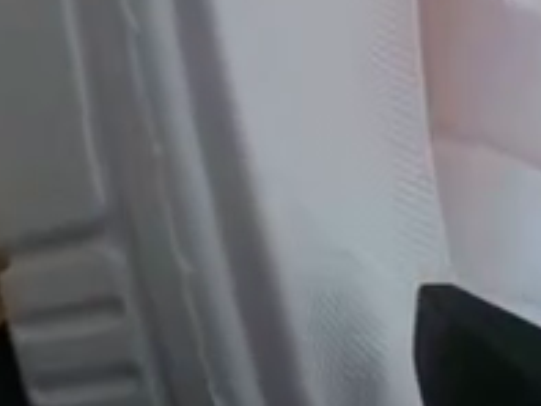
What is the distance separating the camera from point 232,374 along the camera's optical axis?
0.077 m

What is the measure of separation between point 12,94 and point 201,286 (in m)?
0.023

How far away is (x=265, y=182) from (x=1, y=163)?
0.076 feet

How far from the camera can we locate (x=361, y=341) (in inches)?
3.67

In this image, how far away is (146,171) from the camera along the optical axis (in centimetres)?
7.4

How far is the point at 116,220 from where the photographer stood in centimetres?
7.4

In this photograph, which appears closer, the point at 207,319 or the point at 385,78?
the point at 207,319

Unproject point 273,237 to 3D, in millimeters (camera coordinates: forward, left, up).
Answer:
(78, 0, -3)

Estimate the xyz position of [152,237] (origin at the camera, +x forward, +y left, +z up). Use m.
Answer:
(0.074, 0.010, -0.003)

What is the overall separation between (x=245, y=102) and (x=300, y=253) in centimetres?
1.5

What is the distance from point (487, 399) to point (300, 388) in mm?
21

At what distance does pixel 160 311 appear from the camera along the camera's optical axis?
0.247 feet

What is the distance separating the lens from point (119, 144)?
73mm

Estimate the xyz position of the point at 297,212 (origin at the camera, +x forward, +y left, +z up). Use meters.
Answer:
(0.087, -0.002, -0.001)

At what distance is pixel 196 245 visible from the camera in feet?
0.246

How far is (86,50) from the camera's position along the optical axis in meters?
0.072

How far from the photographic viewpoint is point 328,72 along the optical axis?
0.356 ft
